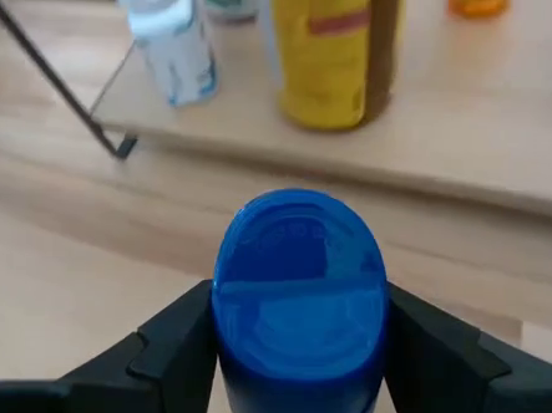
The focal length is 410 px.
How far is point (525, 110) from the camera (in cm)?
22.2
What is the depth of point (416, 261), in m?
0.239
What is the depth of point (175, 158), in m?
0.312
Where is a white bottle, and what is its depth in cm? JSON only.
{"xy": [166, 23], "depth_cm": 21.8}
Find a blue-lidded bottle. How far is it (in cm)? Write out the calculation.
Pixel: (298, 292)
Edges: (214, 318), (385, 318)
Span in the image = 385 - 214 = 171 px
Physical span ≈ 3.6 cm
Distance from the camera = focal length × physical span / span in the image = 410 × 3.6 / 171 = 8.6 cm
